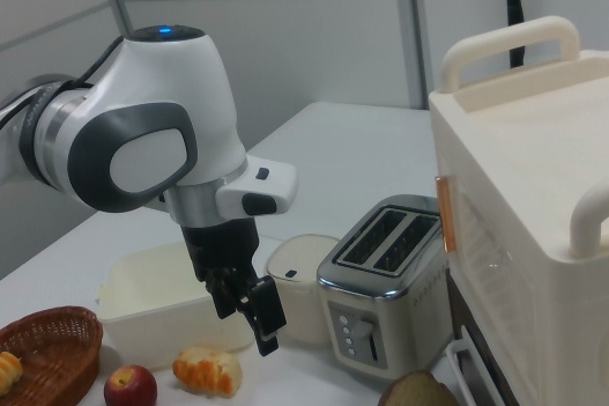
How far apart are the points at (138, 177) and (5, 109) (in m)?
0.158
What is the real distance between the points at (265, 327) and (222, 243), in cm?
9.6
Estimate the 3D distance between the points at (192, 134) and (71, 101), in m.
0.104
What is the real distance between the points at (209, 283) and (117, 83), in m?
0.272
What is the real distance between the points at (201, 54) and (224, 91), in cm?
4.2
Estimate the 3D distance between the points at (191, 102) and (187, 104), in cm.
0.4
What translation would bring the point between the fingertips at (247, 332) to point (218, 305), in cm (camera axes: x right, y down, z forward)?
-3.5, -2.8, 1.9
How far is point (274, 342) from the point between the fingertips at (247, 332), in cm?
5.9
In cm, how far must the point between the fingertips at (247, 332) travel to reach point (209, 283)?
7.2
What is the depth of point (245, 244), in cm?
70.0
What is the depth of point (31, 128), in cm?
60.4
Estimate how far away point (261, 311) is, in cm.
69.7
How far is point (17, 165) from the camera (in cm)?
63.5
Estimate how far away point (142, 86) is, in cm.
57.7
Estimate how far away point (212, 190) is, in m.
0.647
